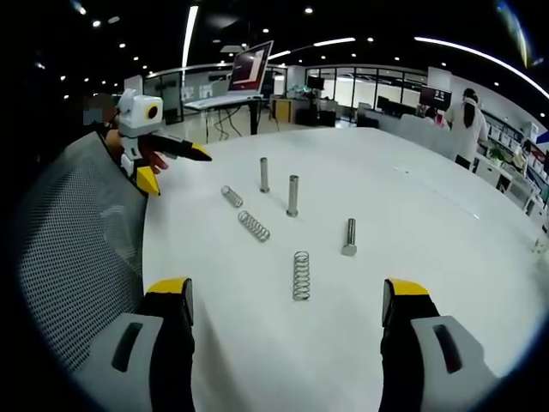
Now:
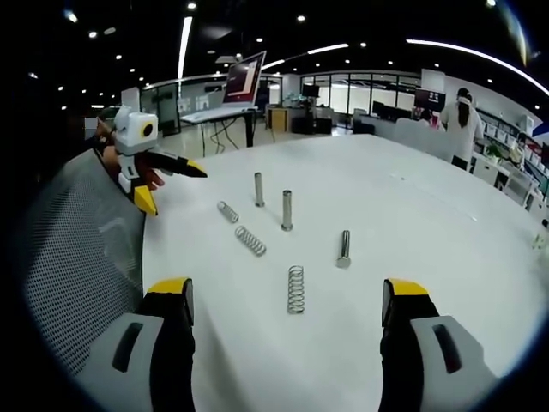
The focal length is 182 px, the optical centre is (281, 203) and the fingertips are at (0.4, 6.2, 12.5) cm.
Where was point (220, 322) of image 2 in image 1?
[218, 315]
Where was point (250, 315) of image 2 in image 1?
[253, 302]
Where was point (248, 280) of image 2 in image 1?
[251, 265]
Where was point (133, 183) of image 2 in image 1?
[136, 164]
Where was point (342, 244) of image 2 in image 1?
[348, 232]
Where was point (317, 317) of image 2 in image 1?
[322, 305]
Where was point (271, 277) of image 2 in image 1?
[275, 263]
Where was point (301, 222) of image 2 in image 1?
[307, 209]
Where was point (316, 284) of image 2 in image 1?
[321, 271]
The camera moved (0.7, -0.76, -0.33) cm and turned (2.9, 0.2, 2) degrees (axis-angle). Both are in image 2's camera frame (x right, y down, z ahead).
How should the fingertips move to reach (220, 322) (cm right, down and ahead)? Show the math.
Match in image 1: (218, 315)
Lens distortion: too large to triangulate
Depth by eye ≈ 13.9 cm
Right of the camera ≈ -5.7 cm
Down from the camera ≈ 11.2 cm
From the fingertips = (right, down, depth) − fingertips = (-5.7, 11.2, 13.9) − (0.4, 6.2, 12.5) = (-6.1, 5.0, 1.4) cm
Would closing now pinch that exact spot? no
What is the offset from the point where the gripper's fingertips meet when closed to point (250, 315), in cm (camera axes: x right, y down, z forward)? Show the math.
Match in image 1: (253, 302)
Lens distortion: too large to triangulate
Depth by eye ≈ 14.8 cm
Right of the camera ≈ -2.9 cm
Down from the camera ≈ 10.6 cm
From the fingertips = (right, down, depth) − fingertips = (-2.9, 10.6, 14.8) − (0.4, 6.2, 12.5) = (-3.3, 4.4, 2.3) cm
Would closing now pinch that exact spot? no
